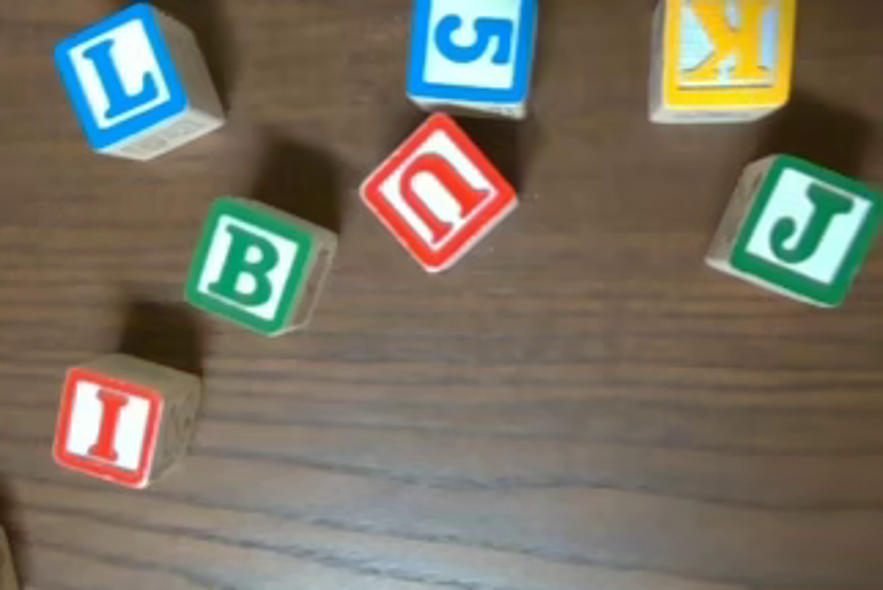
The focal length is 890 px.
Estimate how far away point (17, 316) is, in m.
0.284
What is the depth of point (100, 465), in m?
0.258
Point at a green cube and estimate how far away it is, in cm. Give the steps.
Pixel: (802, 218)
Edge pixels: (775, 288), (823, 168)
Apparent span = √((823 - 775)² + (288 - 168)²) = 129 px
Real span ≈ 3.0 cm
Depth = focal length × real span / apparent span = 890 × 3.0 / 129 = 20.7 cm
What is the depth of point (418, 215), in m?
0.231
